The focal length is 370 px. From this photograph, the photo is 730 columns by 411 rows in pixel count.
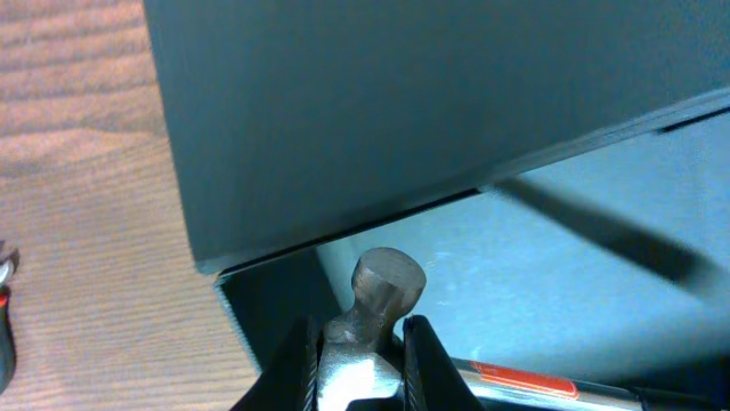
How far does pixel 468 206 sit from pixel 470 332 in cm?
7.0

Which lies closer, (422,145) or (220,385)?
(422,145)

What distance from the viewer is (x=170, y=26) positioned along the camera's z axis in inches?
4.33

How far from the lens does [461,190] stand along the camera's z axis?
3.51 inches

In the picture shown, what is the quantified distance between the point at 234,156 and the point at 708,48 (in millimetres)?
115

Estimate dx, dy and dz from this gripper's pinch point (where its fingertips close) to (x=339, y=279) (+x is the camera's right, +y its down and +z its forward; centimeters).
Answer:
(-1.3, 0.3, 9.3)

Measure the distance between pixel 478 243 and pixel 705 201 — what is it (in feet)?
0.33

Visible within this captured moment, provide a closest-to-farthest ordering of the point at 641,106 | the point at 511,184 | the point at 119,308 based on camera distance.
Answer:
the point at 641,106
the point at 511,184
the point at 119,308

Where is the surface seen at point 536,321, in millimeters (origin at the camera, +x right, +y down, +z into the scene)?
(87, 59, 189)

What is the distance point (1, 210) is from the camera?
0.19 meters

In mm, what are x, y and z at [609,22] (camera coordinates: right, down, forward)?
(56, -43, 85)

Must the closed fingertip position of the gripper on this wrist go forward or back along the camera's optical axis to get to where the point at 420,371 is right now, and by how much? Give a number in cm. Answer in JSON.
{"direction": "back", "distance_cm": 2.9}

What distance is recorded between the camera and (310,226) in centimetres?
9.7

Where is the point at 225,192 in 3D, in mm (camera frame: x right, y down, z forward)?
(-39, -4, 101)

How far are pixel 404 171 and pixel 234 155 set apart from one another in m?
0.05

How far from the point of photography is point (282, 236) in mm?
99

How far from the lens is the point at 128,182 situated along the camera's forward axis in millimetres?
184

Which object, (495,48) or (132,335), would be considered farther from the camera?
(132,335)

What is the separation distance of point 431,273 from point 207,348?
13.7cm

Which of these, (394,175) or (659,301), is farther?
(659,301)

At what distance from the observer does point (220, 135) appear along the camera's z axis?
102 mm

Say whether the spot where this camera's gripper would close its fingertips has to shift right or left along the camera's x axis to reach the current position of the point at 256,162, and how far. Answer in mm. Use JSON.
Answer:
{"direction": "left", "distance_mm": 29}

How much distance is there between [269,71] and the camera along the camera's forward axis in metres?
0.10

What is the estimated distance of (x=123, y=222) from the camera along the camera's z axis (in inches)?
7.53

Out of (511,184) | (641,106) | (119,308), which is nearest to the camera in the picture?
(641,106)

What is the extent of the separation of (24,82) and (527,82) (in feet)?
0.72

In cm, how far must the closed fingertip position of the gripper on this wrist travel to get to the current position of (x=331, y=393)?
1.5
